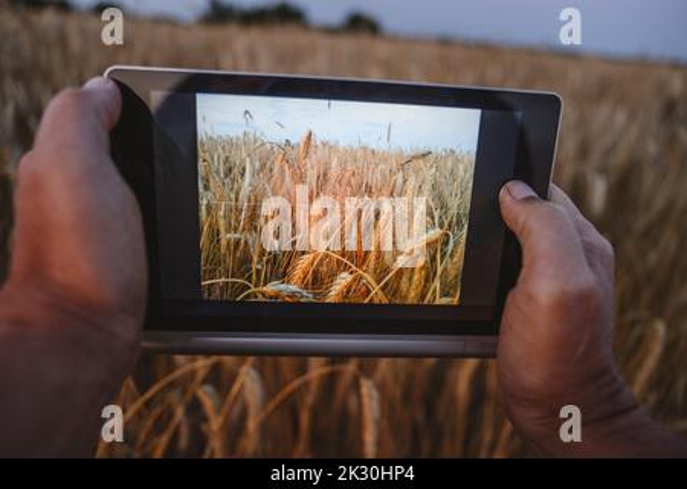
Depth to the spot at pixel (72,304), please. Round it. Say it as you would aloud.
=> fifteen inches
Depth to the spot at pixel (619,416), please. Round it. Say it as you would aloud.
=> seventeen inches
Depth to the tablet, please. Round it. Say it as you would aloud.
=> seventeen inches
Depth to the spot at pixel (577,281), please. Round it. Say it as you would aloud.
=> sixteen inches
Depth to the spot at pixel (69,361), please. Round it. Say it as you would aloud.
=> fifteen inches
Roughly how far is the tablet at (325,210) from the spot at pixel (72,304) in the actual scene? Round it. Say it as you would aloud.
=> five inches
